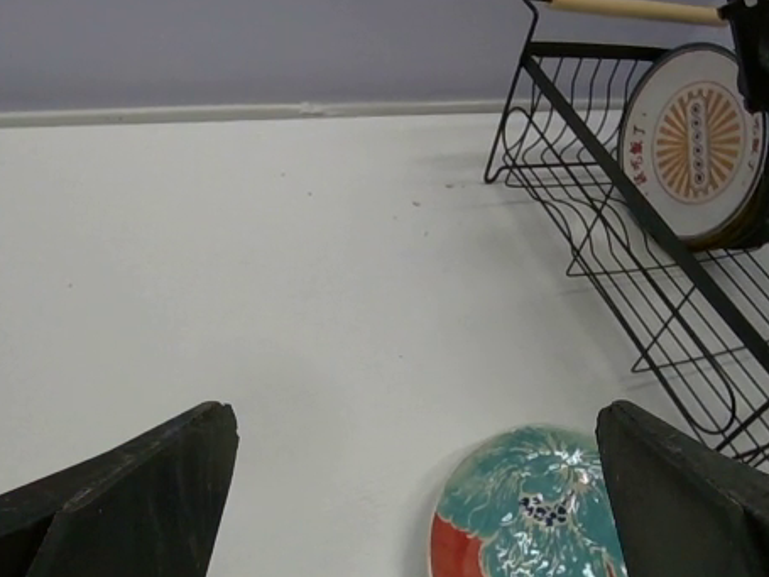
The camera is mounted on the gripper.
Measured along the approach axis, the fingertips are short of the dish rack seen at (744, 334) by 20.2 cm.
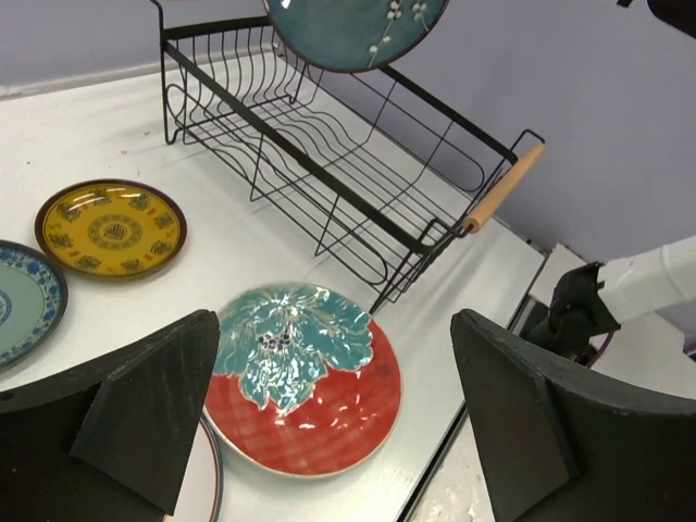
Measured along the approach axis, the fingertips are short of the dark teal round ceramic plate seen at (339, 35) by 39.2 cm.
